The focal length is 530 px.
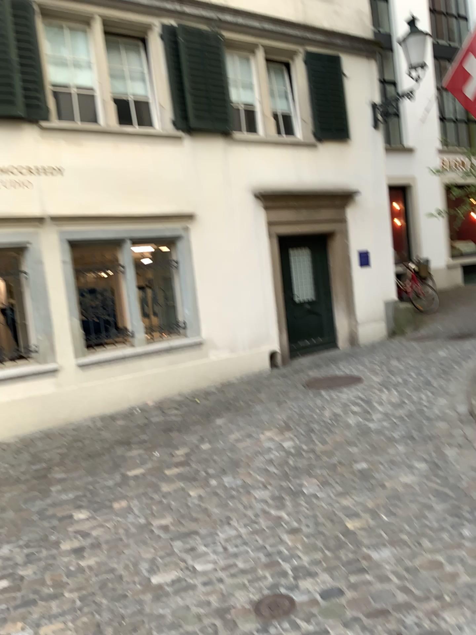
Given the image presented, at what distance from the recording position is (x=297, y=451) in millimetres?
4266

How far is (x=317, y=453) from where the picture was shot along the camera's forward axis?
4.15 meters

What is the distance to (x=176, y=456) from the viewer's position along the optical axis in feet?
14.9

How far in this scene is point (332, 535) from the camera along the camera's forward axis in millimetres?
2875

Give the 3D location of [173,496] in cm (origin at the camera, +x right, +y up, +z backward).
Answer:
(-46, -126, -370)

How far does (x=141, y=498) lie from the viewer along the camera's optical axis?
12.3 feet

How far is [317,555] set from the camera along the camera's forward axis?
2699 mm

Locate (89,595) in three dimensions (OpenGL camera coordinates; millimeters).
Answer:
(-738, -1379, -2613)

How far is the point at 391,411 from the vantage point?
495 cm

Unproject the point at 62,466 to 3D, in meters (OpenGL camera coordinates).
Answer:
(-1.55, -1.32, -4.64)

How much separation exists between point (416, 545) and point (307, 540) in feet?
1.84

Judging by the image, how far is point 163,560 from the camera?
2.84 metres

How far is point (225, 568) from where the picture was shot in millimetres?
2684

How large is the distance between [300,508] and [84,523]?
1.40 metres
